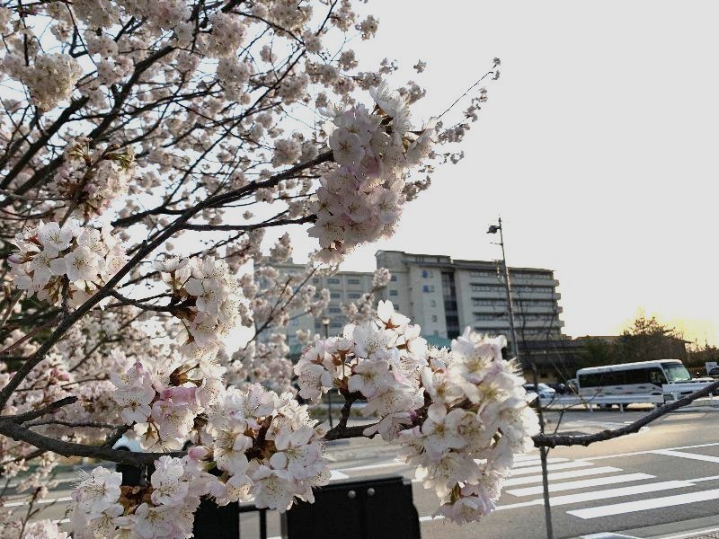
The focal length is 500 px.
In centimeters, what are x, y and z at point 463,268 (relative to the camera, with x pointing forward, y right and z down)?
(6869, 1427, -19)

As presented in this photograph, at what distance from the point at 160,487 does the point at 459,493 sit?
2.51ft

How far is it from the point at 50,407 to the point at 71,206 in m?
1.17

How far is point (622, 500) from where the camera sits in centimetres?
797

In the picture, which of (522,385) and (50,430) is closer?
(522,385)

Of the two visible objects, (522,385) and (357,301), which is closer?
(522,385)

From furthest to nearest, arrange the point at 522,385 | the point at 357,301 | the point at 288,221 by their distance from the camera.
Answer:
the point at 357,301, the point at 288,221, the point at 522,385

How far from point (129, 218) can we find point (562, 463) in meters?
11.4

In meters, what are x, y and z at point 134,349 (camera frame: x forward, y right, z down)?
(6.84, -3.08, 1.09)

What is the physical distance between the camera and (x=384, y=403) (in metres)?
1.23

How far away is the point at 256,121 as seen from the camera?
598 centimetres

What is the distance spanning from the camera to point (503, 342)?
1.15 metres

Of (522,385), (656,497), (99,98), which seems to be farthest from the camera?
(656,497)

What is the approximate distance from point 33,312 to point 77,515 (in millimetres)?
3722

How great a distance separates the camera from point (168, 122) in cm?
572

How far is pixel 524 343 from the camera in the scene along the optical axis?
491cm

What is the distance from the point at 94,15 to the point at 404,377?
119 inches

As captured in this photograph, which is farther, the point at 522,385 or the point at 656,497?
the point at 656,497

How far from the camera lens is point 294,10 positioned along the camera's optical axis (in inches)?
177

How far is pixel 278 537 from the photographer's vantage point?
705 centimetres

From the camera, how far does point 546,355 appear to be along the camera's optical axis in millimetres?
5457

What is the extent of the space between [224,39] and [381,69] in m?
3.10

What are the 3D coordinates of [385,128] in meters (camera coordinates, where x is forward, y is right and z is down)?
(1.62, 0.08, -0.45)
